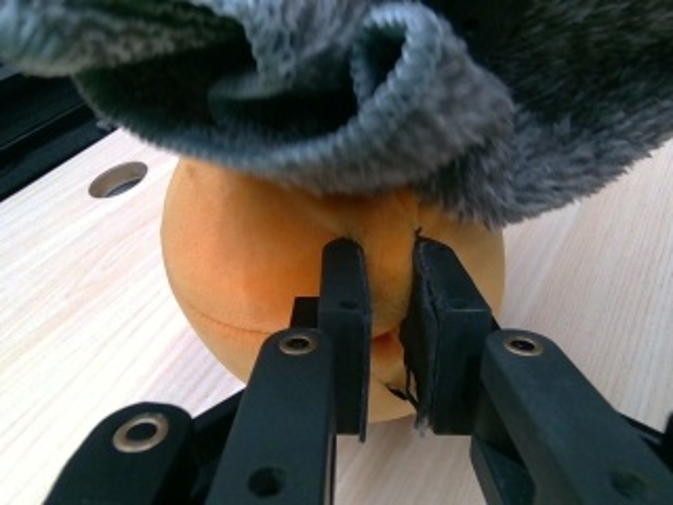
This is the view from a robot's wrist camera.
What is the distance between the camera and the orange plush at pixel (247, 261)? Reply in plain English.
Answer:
It's roughly 0.103 m from the lens.
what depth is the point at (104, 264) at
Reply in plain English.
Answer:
It's roughly 0.300 m from the lens.
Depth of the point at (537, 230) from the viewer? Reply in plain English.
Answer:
That's 0.248 m.
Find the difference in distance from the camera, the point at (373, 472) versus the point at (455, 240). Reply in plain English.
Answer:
0.061 m more distance.
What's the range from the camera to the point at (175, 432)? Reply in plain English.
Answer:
Roughly 0.059 m.
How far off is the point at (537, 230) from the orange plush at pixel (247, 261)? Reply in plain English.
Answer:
It's about 0.195 m.
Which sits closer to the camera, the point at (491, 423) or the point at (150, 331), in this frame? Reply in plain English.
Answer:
The point at (491, 423) is nearer.
